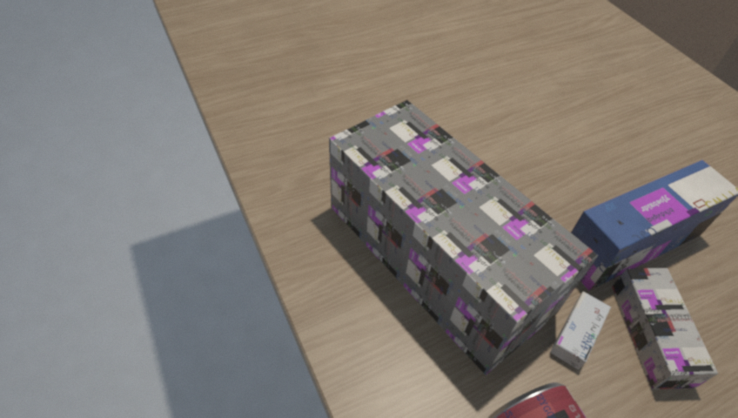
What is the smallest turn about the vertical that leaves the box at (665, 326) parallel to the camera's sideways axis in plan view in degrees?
87°
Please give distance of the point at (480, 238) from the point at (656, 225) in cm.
19.0 cm
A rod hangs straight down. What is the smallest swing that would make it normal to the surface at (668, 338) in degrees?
0°
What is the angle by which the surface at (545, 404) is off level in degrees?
1°
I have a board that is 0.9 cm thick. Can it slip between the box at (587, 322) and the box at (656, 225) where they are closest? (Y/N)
Y
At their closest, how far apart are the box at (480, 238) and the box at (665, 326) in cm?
6.8 cm
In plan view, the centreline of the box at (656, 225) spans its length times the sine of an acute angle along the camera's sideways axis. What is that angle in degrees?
61°
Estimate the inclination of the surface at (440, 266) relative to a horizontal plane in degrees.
90°
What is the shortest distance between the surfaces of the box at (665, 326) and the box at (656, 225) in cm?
0.7 cm
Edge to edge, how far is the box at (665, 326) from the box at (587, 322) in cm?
2.0 cm
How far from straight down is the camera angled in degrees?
39°
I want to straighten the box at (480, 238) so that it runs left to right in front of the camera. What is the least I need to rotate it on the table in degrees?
52°
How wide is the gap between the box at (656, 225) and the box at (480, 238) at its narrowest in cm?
5.0 cm
